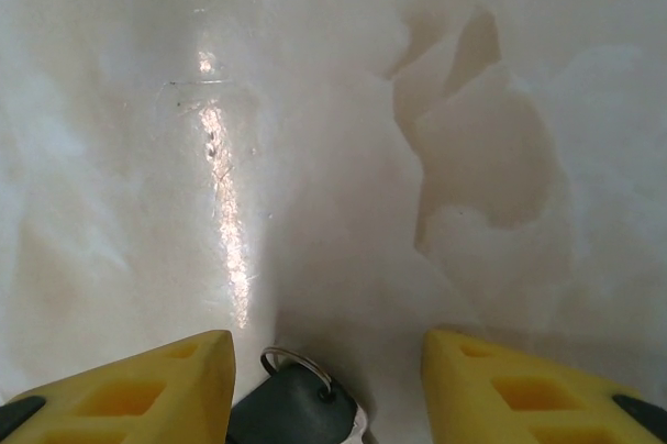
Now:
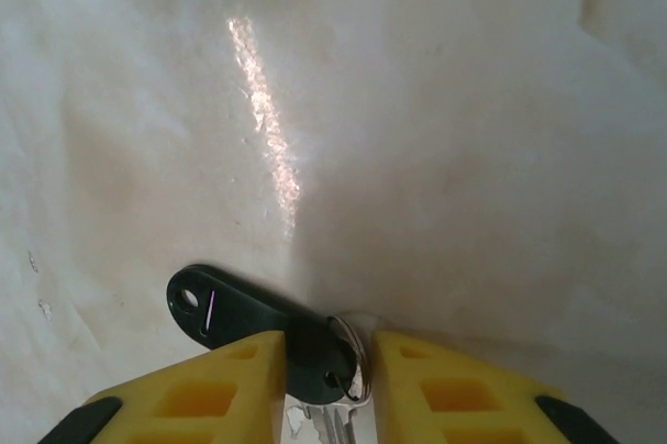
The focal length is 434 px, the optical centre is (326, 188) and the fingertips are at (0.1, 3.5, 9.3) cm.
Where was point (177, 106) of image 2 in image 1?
[121, 243]
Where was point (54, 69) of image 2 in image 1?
[19, 196]
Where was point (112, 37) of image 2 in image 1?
[74, 183]
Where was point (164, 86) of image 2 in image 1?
[112, 227]
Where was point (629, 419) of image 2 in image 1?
out of view
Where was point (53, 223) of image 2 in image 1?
out of view
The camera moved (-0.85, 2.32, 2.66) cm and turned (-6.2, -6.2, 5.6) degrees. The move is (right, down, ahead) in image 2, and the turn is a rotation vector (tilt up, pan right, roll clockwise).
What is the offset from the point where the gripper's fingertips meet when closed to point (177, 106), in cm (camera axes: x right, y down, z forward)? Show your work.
Match in image 1: (121, 243)
Lens distortion: small
Without the rotation = (121, 243) rotated by (6.2, 6.2, -5.6) degrees = (181, 211)
Disparity in y = 211 − 106 = 105 px
Pixels from centre = 211 − 188 = 23 px
Depth = (focal length × move down − pixels from centre × move ahead) / disparity = (434 × 2.32 − 23 × 2.66) / 105 = (1006.88 − 61.18) / 105 = 945.7 / 105 = 9.0 cm
Right of the camera = (x − centre x) × depth / focal length = (177 − 326) × 9.0 / 434 = -3.1 cm
Down from the camera = (y − centre y) × depth / focal length = (106 − 188) × 9.0 / 434 = -1.7 cm
Offset = (right, down, depth) − fingertips = (-3.1, -1.7, 9.0) − (0.1, 3.5, 9.3) = (-3.2, -5.2, -0.3) cm
Would closing now pinch that exact spot? no
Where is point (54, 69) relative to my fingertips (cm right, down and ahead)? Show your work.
Match in image 1: (19, 196)
Lens distortion: small
Without the rotation = (19, 196) rotated by (6.2, 6.2, -5.6) degrees = (84, 176)
Disparity in y = 176 − 69 = 107 px
Pixels from centre = 176 − 188 = -12 px
Depth = (focal length × move down − pixels from centre × move ahead) / disparity = (434 × 2.32 − (-12) × 2.66) / 107 = (1006.88 − (-31.92)) / 107 = 1038.8 / 107 = 9.7 cm
Right of the camera = (x − centre x) × depth / focal length = (54 − 326) × 9.7 / 434 = -6.1 cm
Down from the camera = (y − centre y) × depth / focal length = (69 − 188) × 9.7 / 434 = -2.7 cm
Offset = (right, down, depth) − fingertips = (-6.1, -2.7, 9.7) − (0.1, 3.5, 9.3) = (-6.2, -6.2, 0.4) cm
Would closing now pinch that exact spot? no
